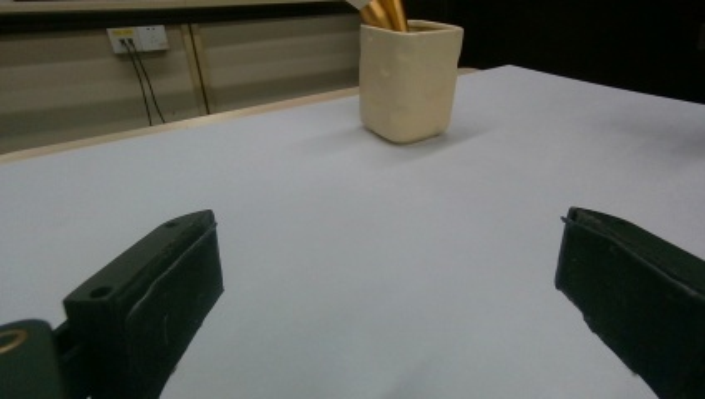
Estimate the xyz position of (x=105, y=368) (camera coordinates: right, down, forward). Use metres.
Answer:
(-0.042, 0.028, 0.060)

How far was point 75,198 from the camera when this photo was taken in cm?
28.9

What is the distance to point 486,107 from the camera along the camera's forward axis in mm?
479

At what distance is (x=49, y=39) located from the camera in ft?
3.497

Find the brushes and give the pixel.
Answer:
(384, 10)

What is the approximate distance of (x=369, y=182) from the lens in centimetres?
31.5

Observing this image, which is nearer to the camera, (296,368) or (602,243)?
(602,243)

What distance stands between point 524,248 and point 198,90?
143.7cm

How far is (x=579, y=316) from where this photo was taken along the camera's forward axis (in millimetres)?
196

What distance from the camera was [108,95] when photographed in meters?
1.218

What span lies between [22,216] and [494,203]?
0.361 meters

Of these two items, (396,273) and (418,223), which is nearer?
(396,273)

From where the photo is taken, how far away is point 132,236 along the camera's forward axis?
0.249 metres

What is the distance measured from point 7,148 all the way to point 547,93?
149.1 centimetres

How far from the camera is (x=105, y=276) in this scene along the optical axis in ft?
0.211

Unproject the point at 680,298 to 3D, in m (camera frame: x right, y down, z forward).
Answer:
(0.056, 0.017, 0.061)

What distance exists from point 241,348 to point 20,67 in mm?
1358

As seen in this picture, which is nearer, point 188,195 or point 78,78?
point 188,195
